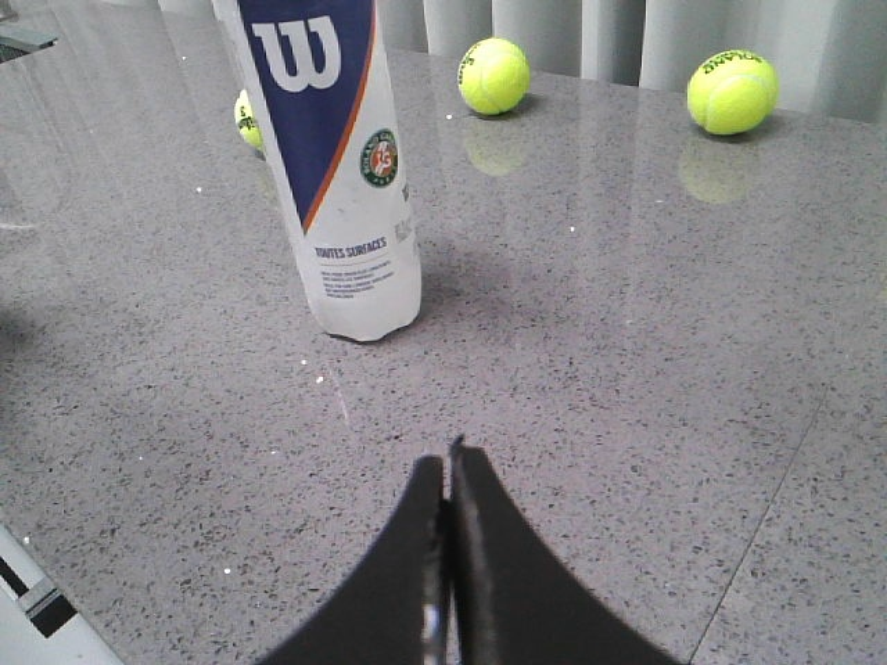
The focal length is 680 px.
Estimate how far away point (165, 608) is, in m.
0.279
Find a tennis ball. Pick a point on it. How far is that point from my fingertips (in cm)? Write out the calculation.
Where the fingertips would meet: at (452, 502), depth ≈ 11.7 cm
Tennis ball: at (735, 86), depth ≈ 49.6 cm
Forward = object depth - fingertip depth = 49.6 - 11.7 = 37.9 cm
Right of the fingertips ≈ 20.7 cm
Down from the fingertips ≈ -20.0 cm
Total distance = sqrt(forward^2 + right^2 + down^2) = sqrt(37.9^2 + 20.7^2 + (-20.0)^2) = 47.6 cm
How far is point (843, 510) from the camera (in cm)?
27.5
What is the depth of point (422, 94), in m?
0.691
